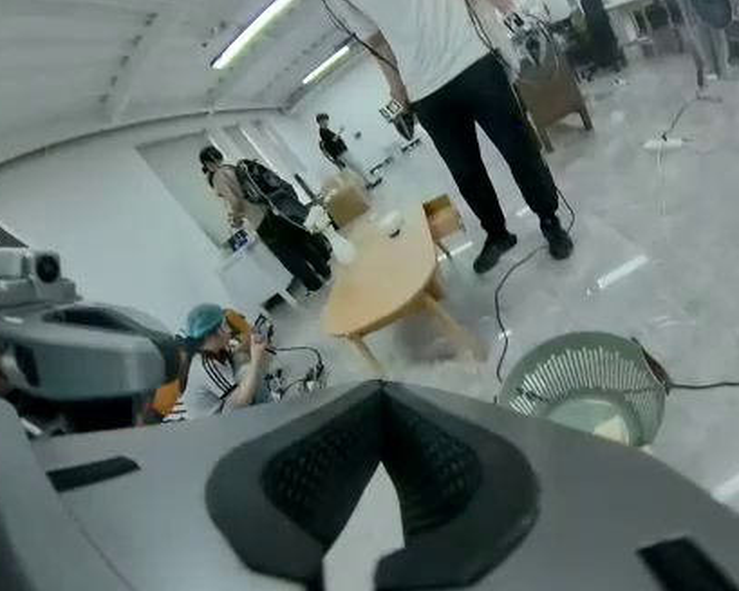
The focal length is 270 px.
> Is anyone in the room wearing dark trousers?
Yes, the person standing near the top of the picture is wearing dark trousers.
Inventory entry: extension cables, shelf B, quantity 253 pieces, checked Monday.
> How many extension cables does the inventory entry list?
253 pieces
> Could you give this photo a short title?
Gripper's view of a busy workspace
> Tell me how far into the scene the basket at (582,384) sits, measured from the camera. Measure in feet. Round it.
2
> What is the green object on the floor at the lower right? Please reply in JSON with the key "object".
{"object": "plastic basket"}
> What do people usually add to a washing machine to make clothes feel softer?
Fabric softener
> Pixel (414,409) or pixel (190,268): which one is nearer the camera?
pixel (414,409)
